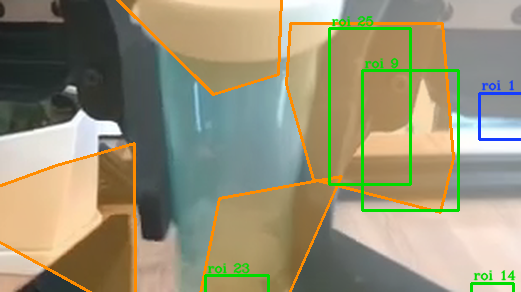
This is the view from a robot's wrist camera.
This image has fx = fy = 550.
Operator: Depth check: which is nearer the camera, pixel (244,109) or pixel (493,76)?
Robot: pixel (244,109)
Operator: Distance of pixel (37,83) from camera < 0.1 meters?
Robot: no
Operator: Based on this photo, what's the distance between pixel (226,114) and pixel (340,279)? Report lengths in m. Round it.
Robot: about 0.03 meters
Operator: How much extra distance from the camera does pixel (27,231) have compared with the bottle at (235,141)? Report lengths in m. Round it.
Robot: about 0.35 meters
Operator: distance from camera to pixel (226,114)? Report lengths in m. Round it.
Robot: about 0.08 meters
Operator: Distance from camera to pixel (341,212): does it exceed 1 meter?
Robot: no
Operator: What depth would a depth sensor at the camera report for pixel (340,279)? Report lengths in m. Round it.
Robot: about 0.08 meters
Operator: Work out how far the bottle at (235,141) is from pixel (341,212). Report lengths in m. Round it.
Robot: about 0.51 meters
